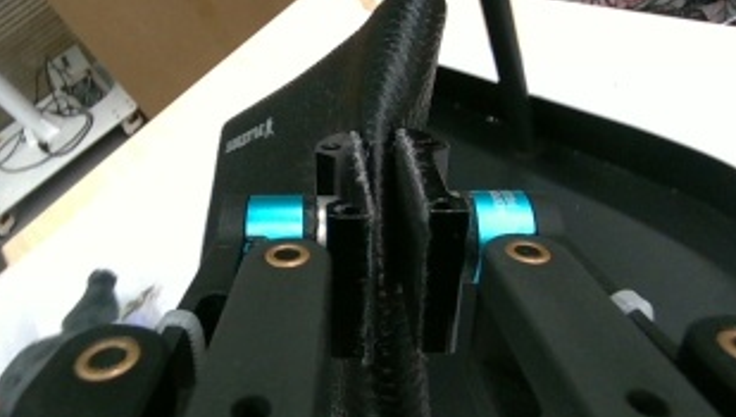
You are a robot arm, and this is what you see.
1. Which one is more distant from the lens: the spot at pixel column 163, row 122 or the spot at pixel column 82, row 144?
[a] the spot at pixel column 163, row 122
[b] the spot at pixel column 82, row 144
[b] the spot at pixel column 82, row 144
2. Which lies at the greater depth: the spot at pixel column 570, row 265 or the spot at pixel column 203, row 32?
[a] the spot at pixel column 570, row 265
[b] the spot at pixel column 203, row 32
[b] the spot at pixel column 203, row 32
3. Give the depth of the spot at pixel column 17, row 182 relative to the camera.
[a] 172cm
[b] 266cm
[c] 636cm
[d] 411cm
[a] 172cm
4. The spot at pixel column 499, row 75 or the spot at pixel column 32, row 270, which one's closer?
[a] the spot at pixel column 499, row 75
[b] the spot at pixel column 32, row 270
[a] the spot at pixel column 499, row 75
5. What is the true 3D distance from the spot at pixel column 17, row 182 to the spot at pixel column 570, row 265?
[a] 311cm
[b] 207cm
[b] 207cm
